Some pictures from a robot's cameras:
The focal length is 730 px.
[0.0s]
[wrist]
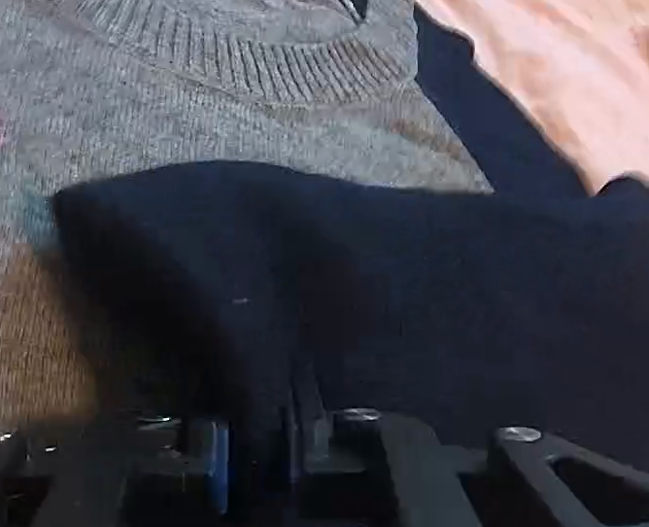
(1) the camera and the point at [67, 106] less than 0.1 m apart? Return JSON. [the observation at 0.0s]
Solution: {"value": false}
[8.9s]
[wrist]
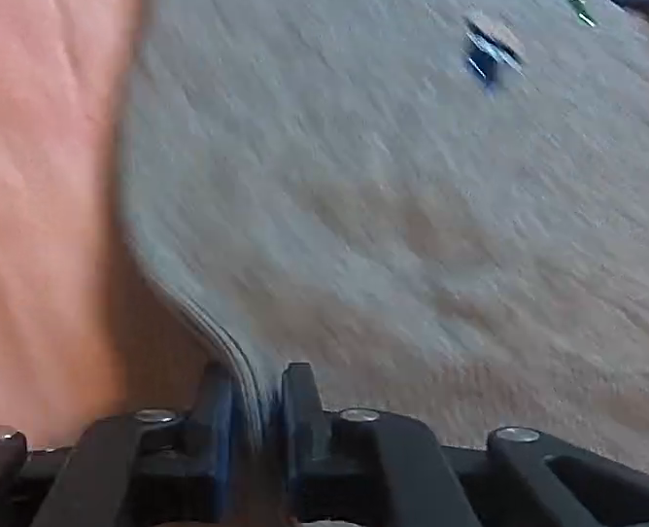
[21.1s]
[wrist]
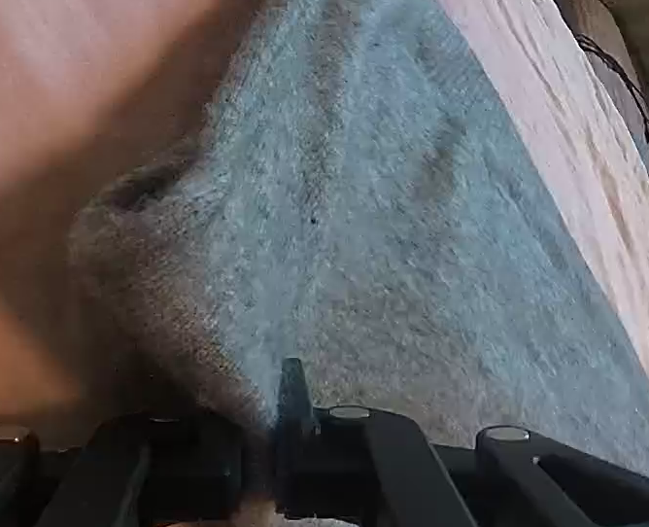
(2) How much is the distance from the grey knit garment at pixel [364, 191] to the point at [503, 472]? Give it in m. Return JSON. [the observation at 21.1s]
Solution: {"value_m": 0.120}
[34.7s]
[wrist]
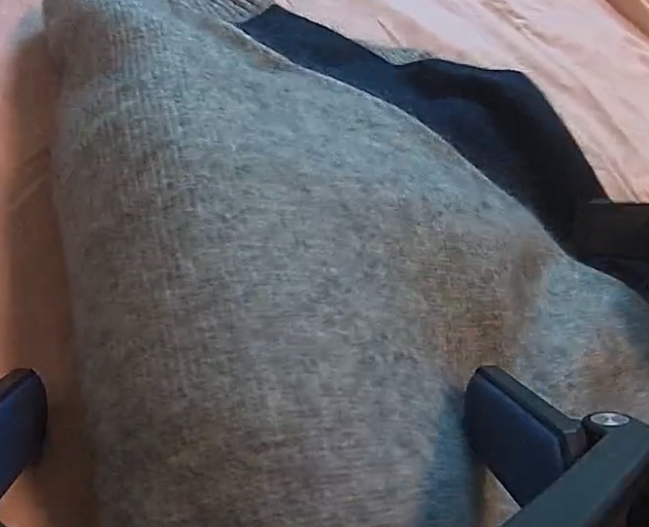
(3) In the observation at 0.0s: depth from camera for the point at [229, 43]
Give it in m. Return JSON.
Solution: {"value_m": 0.206}
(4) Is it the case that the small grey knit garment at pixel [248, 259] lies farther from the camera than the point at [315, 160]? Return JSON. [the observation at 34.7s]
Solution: {"value": false}
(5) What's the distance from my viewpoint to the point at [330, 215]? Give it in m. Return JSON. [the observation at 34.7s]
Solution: {"value_m": 0.151}
